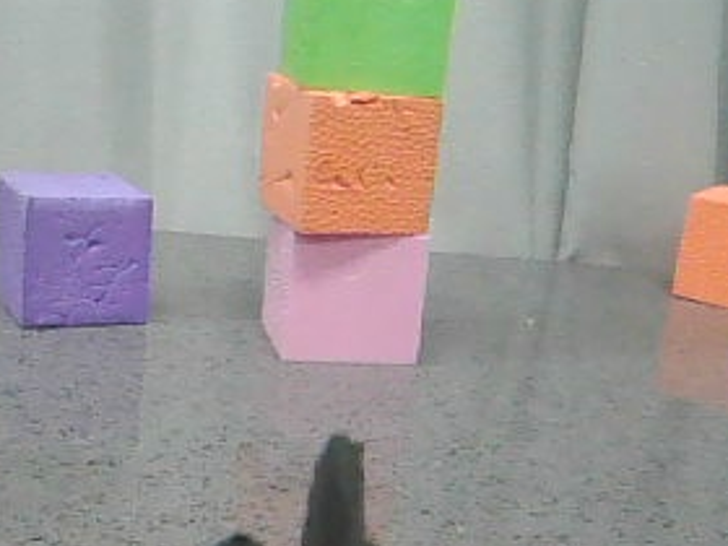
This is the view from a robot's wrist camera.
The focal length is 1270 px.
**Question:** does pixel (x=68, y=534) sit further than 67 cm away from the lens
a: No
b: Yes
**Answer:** a

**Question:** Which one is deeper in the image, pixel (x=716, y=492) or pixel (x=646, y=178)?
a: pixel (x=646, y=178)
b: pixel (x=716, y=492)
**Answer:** a

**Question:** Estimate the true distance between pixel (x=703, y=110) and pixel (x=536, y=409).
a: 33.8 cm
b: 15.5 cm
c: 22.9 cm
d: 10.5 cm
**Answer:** a

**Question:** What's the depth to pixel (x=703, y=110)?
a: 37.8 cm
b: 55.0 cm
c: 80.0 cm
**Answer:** c

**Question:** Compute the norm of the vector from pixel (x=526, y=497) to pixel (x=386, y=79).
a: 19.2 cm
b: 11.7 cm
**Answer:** a

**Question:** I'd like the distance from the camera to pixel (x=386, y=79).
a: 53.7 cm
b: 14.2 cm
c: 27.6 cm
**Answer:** a

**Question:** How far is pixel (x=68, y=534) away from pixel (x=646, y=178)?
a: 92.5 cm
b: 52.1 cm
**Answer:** b

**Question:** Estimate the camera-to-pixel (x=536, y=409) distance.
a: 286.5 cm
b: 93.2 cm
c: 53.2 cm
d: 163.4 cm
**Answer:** c

